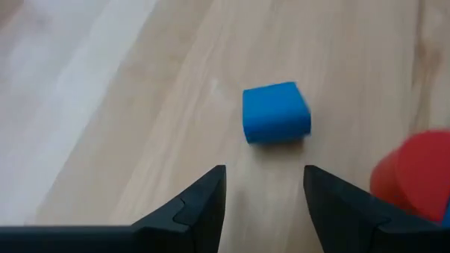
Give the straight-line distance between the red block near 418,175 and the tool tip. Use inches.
about 2.3 in

